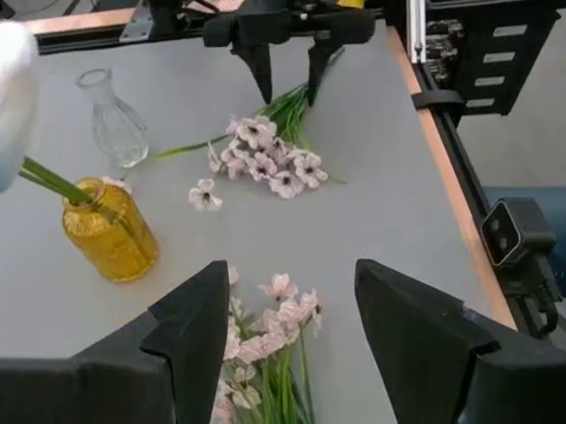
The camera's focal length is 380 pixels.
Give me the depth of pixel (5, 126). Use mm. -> The camera is 90mm from pixel (5, 126).
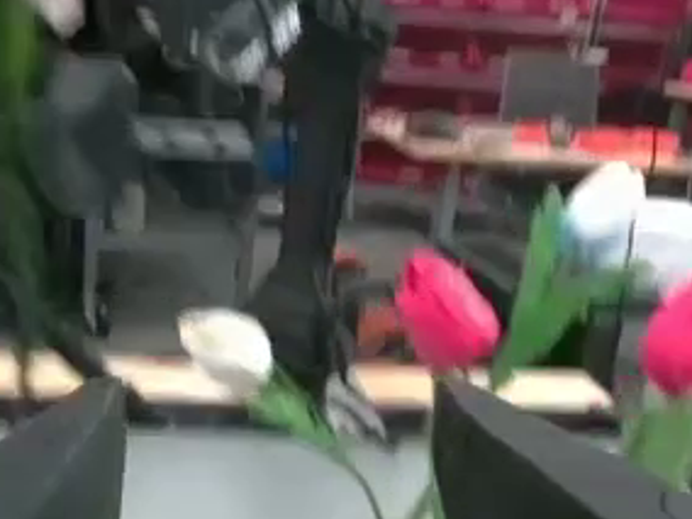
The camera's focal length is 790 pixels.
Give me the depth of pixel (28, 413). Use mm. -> The camera is 696mm from pixel (28, 413).
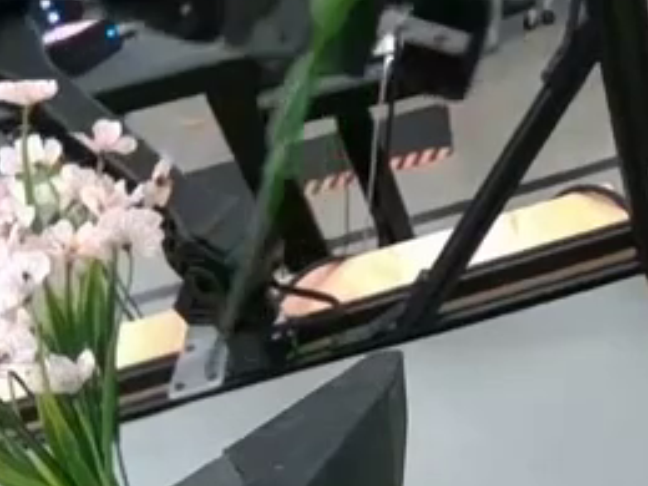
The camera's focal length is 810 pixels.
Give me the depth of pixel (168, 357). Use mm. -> The camera is 811mm from pixel (168, 357).
